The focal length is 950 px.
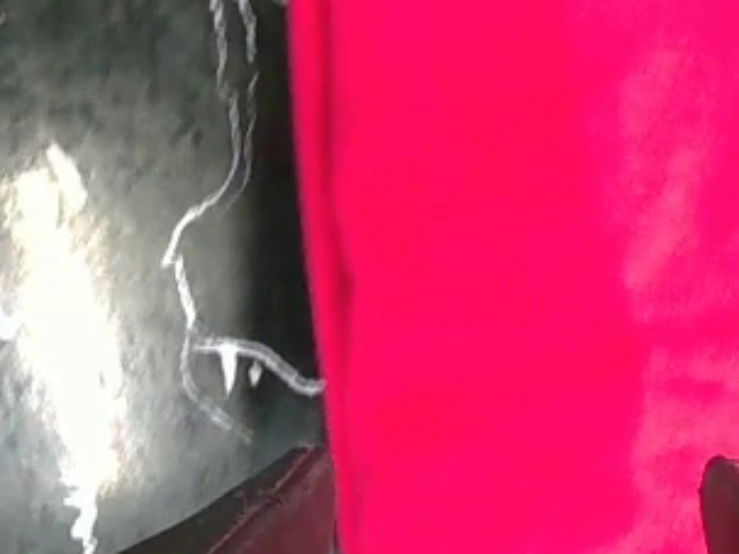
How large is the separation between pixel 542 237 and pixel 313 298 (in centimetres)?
4.2

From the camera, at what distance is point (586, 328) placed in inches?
6.67

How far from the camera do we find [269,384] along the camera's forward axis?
18.1 cm

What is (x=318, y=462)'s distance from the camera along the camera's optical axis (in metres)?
0.14

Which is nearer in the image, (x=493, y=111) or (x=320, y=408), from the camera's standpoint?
(x=493, y=111)

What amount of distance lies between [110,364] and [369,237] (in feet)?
0.17

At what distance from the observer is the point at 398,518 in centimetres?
17.3

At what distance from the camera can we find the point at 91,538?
0.609 ft

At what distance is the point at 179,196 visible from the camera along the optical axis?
0.17 meters

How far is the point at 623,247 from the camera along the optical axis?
0.17 metres

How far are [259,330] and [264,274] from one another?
1.0 centimetres

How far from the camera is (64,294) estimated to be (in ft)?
0.58

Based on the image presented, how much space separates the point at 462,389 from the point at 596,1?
71mm

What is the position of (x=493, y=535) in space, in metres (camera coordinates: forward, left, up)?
(0.175, -0.023, -0.049)

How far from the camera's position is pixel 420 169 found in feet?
0.54

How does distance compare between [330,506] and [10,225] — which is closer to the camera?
[330,506]

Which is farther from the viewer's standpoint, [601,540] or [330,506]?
[601,540]

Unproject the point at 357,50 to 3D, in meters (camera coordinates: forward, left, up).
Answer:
(0.161, 0.001, 0.037)

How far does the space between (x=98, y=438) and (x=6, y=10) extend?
7.3 centimetres

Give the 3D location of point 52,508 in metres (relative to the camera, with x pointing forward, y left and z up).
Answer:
(0.184, 0.058, -0.043)

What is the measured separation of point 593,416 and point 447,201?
1.92 inches
